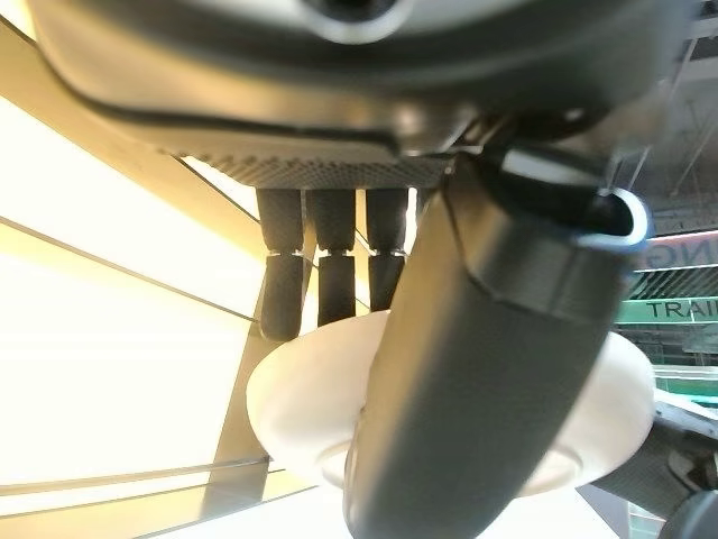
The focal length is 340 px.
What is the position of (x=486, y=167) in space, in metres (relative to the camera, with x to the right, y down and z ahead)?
(0.018, -0.019, 0.057)

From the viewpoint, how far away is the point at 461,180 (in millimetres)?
59

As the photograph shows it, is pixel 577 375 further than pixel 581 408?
No

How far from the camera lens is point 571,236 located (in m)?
0.053

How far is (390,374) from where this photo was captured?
76 mm

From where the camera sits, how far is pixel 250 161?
6.9cm

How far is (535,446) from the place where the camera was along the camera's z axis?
0.070m

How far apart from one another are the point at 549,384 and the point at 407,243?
0.311 ft

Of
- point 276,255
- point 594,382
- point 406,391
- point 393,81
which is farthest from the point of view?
point 276,255

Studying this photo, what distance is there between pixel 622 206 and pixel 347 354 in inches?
2.88

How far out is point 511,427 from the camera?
0.221 ft

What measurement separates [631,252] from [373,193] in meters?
0.080

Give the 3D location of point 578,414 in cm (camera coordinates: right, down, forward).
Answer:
(6.0, 3.9, 10.2)

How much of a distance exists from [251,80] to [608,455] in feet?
0.486

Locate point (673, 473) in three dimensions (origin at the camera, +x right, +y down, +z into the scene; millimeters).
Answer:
(188, 119, 213)

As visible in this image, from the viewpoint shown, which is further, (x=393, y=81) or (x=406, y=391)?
(x=406, y=391)

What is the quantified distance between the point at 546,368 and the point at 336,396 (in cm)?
6.0

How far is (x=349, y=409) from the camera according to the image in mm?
100

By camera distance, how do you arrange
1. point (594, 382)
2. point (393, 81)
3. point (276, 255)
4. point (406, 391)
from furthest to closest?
1. point (276, 255)
2. point (594, 382)
3. point (406, 391)
4. point (393, 81)

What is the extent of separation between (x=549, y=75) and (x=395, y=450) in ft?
0.240

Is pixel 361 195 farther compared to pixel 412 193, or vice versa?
pixel 361 195

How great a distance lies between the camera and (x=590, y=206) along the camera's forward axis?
0.189 feet

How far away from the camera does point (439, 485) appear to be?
77 mm
